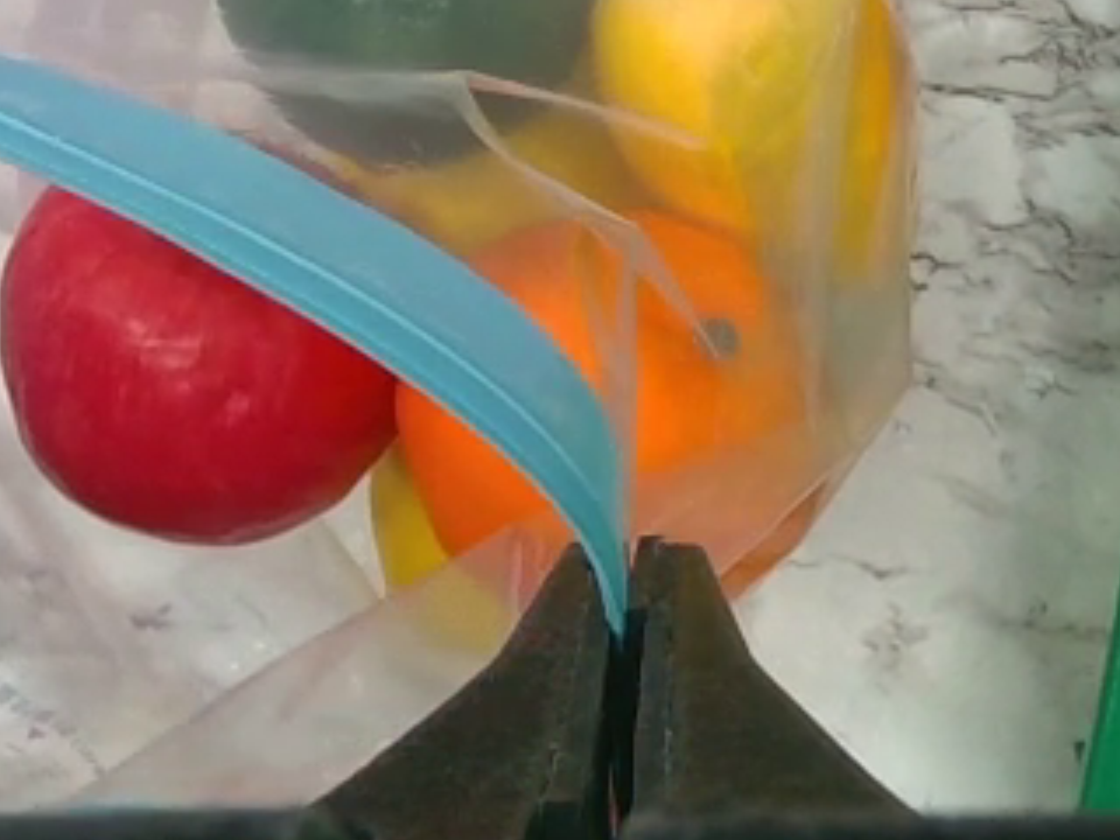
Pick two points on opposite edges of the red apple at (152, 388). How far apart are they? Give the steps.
Physical size ≈ 6.7 cm
Endpoints: (0, 304), (343, 495)
Size in pixels = √((343 − 0)² + (495 − 304)²) = 393 px
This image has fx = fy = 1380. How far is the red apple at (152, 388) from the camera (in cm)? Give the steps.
Depth = focal length × physical size ÷ size in pixels = 1380 × 6.7 ÷ 393 = 23.5 cm
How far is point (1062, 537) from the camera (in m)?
0.33
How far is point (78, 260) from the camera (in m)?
0.23
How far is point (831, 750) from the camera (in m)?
0.09
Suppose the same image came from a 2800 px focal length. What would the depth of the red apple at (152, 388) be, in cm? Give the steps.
Depth = focal length × physical size ÷ size in pixels = 2800 × 6.7 ÷ 393 = 47.7 cm
